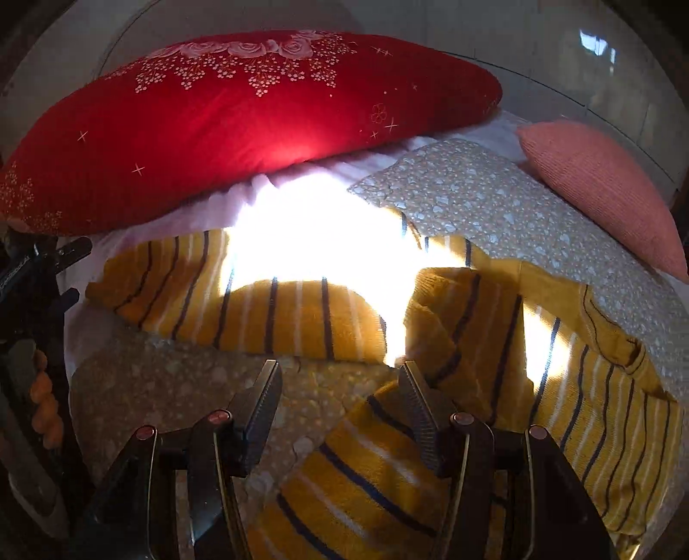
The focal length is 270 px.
From the lens, point (301, 382) is about 0.175 metres away.
Point (296, 314) has a depth from the camera of 0.194 metres.
Along the camera's viewing axis, point (188, 378) is 0.171 metres out.
The image puts point (115, 281) at a depth of 0.218 metres.
Relative to the camera, point (245, 79) sits at a depth of 0.210 metres.
